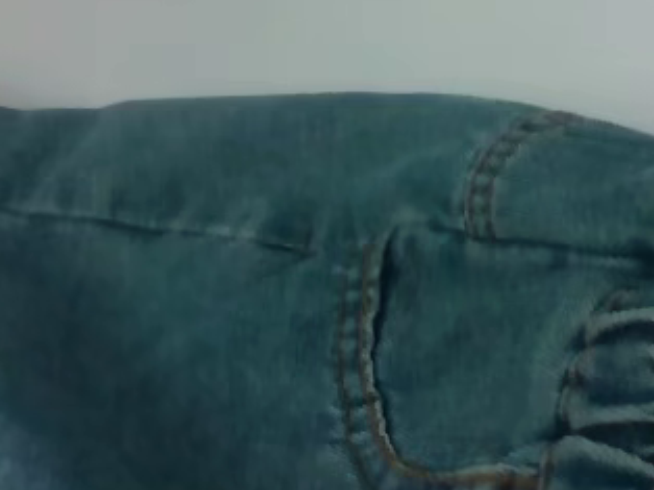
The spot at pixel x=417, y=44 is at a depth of 35 centimeters.
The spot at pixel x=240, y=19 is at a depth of 39 centimeters.
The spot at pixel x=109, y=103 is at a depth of 40 centimeters.
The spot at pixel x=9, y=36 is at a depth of 45 centimeters.
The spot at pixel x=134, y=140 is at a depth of 35 centimeters.
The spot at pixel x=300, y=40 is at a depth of 37 centimeters.
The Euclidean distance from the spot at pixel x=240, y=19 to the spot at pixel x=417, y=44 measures 7 centimeters.
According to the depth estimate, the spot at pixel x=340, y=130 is 32 centimeters from the camera.
